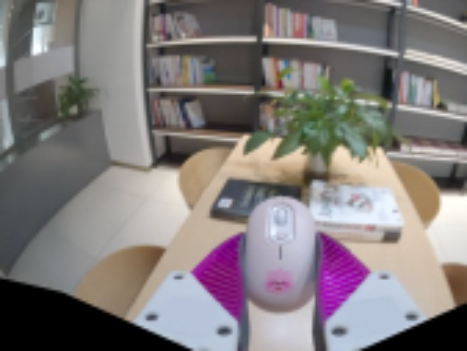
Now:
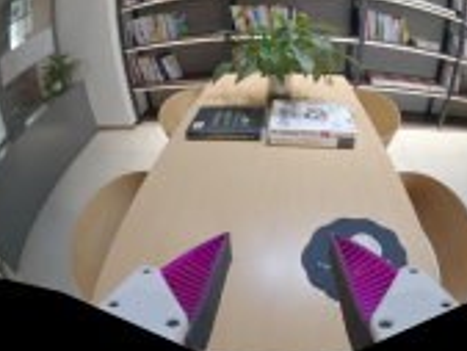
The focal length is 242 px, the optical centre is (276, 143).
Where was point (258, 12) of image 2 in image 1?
[290, 68]
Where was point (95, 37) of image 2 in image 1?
[118, 68]
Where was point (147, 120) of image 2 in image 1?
[164, 164]
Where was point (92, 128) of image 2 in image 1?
[105, 161]
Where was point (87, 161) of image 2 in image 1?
[95, 195]
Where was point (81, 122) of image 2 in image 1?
[94, 152]
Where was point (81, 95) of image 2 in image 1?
[97, 125]
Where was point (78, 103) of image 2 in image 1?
[93, 133]
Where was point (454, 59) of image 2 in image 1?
out of view
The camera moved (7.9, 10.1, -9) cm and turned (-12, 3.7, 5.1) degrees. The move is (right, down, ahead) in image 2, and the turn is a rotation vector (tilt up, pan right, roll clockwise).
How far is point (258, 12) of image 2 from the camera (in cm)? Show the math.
In image 1: (290, 68)
Lens distortion: too large to triangulate
Depth by eye ≈ 185.4 cm
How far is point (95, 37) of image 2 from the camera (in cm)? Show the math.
In image 1: (118, 68)
Lens distortion: too large to triangulate
Depth by eye ≈ 169.1 cm
